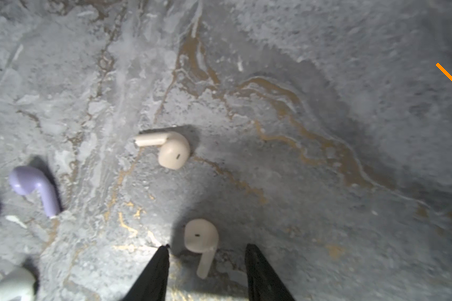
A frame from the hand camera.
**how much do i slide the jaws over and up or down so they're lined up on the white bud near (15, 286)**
10.8 cm left, then 2.1 cm down

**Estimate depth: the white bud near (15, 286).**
10.1 cm

